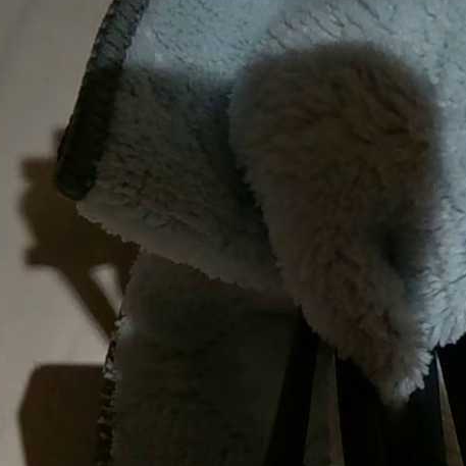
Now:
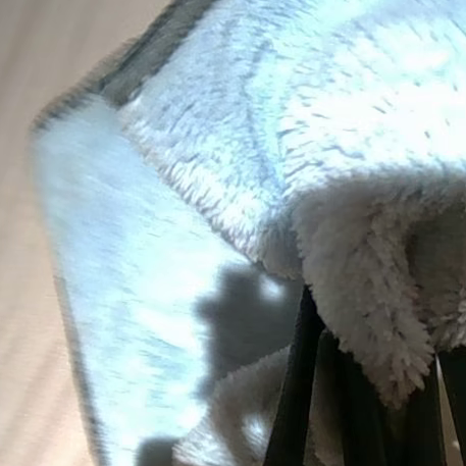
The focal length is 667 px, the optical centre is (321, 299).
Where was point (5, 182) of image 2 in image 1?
out of view
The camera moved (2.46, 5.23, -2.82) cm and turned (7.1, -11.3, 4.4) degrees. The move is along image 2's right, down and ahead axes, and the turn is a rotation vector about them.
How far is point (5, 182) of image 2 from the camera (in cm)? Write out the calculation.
Match in image 1: out of view, so can't triangulate
Depth by eye: about 19.5 cm
